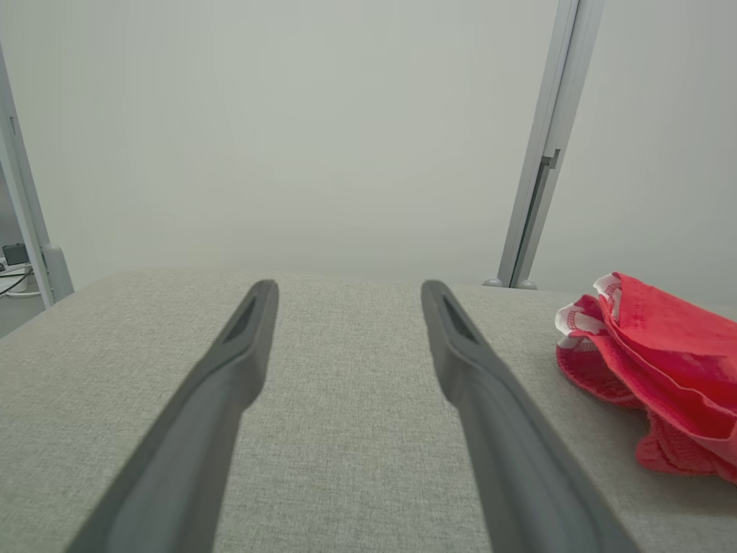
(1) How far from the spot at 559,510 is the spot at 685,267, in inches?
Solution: 36.5
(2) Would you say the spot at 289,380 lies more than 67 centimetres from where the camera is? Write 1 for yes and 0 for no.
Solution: 0
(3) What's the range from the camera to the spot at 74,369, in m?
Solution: 0.301
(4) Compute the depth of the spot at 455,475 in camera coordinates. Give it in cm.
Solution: 23.4
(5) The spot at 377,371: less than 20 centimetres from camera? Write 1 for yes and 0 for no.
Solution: 0
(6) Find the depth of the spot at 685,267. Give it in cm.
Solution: 75.3
